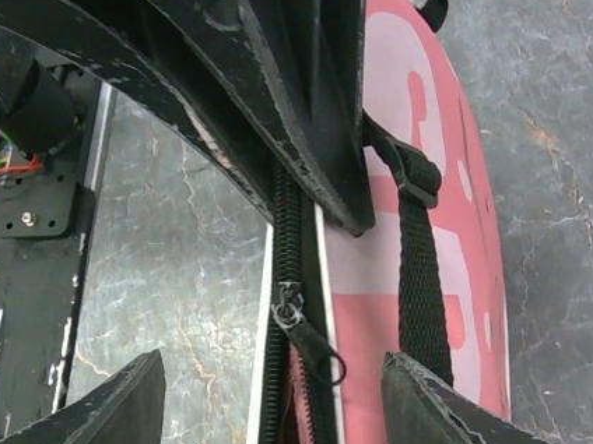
Query: Turning the camera which way, left or right, would fail to move the black strap seen at (424,344) toward the centre of the frame?
1) left
2) right
Result: 1)
Query: If the pink cover seen at (416,102) gets towed away from the middle of the image, which side goes last, left or right?
1) right
2) left
Result: 2)
